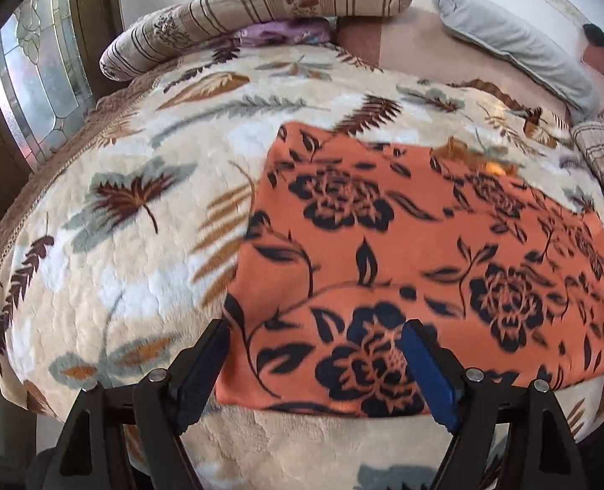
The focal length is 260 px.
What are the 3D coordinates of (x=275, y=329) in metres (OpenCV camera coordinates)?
(-0.014, 0.044, 0.131)

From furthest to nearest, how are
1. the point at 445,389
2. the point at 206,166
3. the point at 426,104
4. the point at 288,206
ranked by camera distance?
the point at 426,104 → the point at 206,166 → the point at 288,206 → the point at 445,389

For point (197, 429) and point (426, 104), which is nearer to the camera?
point (197, 429)

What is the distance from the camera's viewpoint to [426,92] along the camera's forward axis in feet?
1.33

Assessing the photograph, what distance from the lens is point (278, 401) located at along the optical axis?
11.3 cm

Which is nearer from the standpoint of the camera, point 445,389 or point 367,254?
point 445,389

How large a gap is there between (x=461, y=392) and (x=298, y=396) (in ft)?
0.26

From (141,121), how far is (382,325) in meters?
0.43

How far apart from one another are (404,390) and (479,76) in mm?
687

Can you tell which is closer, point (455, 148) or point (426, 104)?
point (455, 148)

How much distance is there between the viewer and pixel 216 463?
4.06 inches

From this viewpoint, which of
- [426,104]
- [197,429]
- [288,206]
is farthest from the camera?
[426,104]

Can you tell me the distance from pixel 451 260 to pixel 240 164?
205 millimetres

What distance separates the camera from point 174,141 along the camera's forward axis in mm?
271

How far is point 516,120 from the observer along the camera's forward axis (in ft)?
1.28

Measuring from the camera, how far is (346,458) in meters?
0.11

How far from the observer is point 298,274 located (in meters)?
0.15

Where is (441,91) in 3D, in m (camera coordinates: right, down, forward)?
(0.279, -0.318, 0.406)

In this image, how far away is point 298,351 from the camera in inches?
4.93

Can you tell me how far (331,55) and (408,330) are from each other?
0.57m

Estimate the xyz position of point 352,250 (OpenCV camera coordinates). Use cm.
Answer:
(3.1, 0.3, 15.9)

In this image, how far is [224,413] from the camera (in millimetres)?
121

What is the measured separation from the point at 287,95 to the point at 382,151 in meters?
0.20
